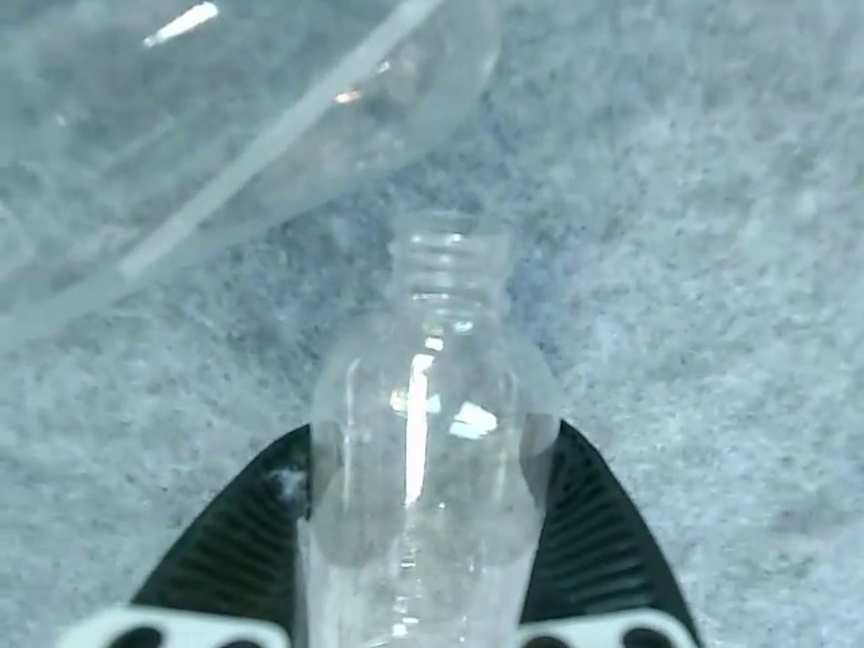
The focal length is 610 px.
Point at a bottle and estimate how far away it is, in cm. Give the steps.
Position in the image: (436, 419)
Endpoints: (312, 427), (556, 434)
Apparent size = sqrt((556 - 312)^2 + (434 - 427)^2) = 244 px
Real size: about 4.6 cm
Depth = focal length * real size / apparent size = 610 * 4.6 / 244 = 11.5 cm
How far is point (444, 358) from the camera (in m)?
0.109
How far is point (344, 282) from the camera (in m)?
0.114
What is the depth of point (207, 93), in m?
0.101
